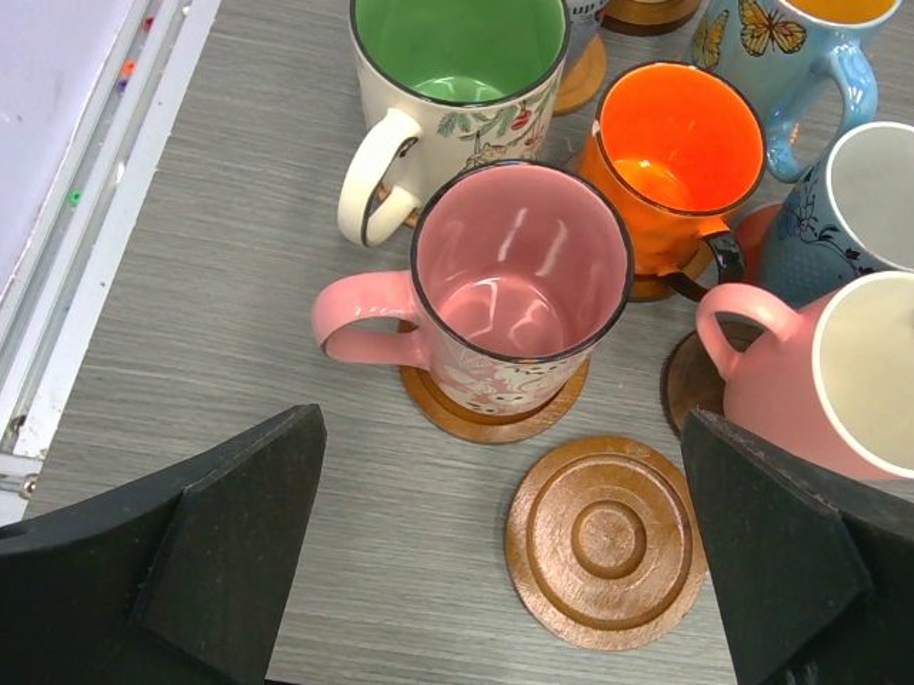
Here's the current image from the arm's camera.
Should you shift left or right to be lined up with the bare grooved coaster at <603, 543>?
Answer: right
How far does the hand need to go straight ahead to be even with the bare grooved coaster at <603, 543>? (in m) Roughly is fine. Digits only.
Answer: 0.05
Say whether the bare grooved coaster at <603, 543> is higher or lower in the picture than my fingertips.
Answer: lower
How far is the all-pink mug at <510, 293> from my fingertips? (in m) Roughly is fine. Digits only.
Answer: 0.20
